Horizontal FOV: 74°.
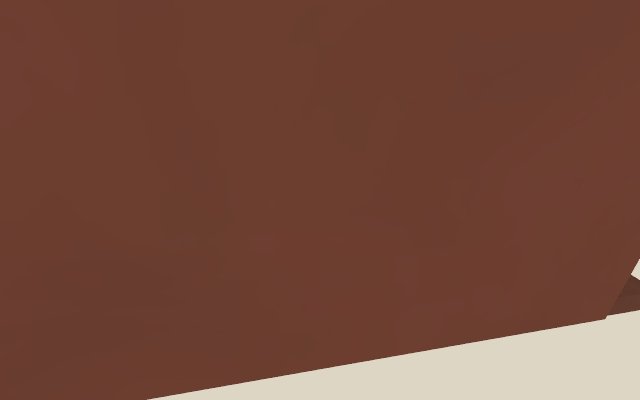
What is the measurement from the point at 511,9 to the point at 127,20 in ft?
1.233

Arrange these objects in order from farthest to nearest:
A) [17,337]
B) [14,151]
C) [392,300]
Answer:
[392,300], [17,337], [14,151]

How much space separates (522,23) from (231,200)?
0.365 metres

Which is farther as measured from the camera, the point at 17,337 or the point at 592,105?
the point at 592,105

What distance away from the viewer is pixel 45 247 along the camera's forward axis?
0.391 metres

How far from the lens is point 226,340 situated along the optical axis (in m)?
0.518

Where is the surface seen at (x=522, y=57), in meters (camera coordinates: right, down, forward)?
(0.229, -0.161, 0.482)

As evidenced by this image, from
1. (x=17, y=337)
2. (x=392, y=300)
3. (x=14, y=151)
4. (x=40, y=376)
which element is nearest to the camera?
(x=14, y=151)

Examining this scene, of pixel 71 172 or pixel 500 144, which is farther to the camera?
pixel 500 144

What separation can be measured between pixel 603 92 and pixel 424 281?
339 millimetres

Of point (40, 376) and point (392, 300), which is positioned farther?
point (392, 300)

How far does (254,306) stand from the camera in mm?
510

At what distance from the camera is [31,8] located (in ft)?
1.015

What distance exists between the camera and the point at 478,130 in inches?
20.00

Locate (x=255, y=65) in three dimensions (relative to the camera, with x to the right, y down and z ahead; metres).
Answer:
(-0.058, -0.121, 0.383)

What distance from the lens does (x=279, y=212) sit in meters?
0.462

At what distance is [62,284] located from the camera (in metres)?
0.413

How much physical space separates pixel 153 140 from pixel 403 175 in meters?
0.274

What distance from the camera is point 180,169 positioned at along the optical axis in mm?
402

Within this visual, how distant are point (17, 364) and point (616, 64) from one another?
76.9cm

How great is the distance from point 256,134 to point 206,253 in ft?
0.460

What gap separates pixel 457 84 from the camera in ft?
1.535

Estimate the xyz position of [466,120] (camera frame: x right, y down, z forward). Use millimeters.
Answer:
(170, -92, 495)
